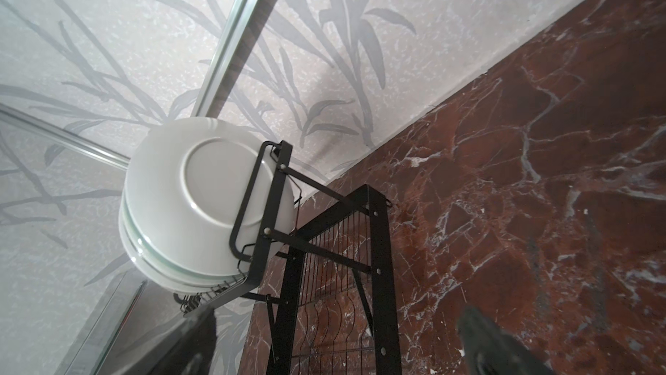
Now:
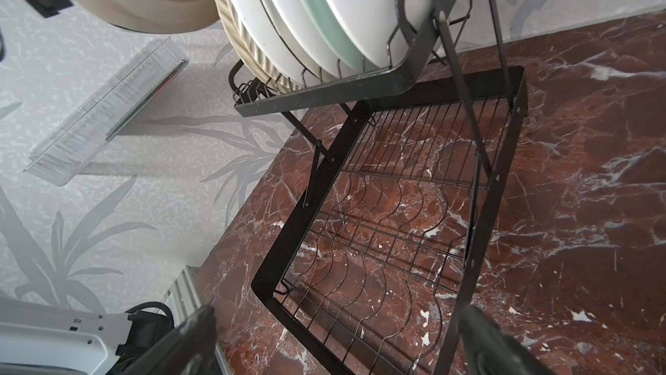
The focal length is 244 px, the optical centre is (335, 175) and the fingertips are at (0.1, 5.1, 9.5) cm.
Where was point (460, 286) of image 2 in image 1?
out of view
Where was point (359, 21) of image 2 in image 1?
[217, 265]
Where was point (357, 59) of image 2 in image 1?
[230, 276]
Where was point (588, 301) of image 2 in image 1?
[463, 335]
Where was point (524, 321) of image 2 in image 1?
out of view
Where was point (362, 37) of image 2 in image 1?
[223, 270]
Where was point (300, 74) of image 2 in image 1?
[211, 290]
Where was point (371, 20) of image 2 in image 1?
[223, 261]
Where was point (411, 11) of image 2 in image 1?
[246, 241]
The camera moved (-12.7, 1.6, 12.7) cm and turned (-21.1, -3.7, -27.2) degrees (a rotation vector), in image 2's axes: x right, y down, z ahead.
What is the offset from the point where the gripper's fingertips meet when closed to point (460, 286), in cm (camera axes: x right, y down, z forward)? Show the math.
In image 1: out of view, so can't triangulate
Depth by eye ~ 22.8 cm
Right of the camera ~ 11.7 cm
Down from the camera ~ 9.6 cm
Offset = (right, down, depth) - fingertips = (11.7, 9.6, 22.8) - (0.1, 5.1, 9.5) = (11.6, 4.5, 13.3) cm
Between the fingers? no
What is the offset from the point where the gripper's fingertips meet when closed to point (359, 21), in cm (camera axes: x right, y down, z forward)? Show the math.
In image 1: (217, 265)
Lens distortion: small
With the camera's turn undone = (217, 265) rotated by (21.1, 3.7, 27.2) degrees = (232, 117)
Disparity in x = 232 - 359 = -127 px
Pixels from centre = 232 - 335 = -103 px
Depth = (focal length * move right - pixels from centre * move ahead) / disparity = (244 * (-12.7) - (-103) * 12.7) / (-127) = (-3098.8 - (-1308.1)) / (-127) = -1790.7 / (-127) = 14.1 cm
Right of the camera ~ 1.4 cm
Down from the camera ~ -8.3 cm
Offset = (right, down, depth) - fingertips = (1.4, -8.3, 14.1) - (0.1, 5.1, 9.5) = (1.3, -13.4, 4.6) cm
Between the fingers? no
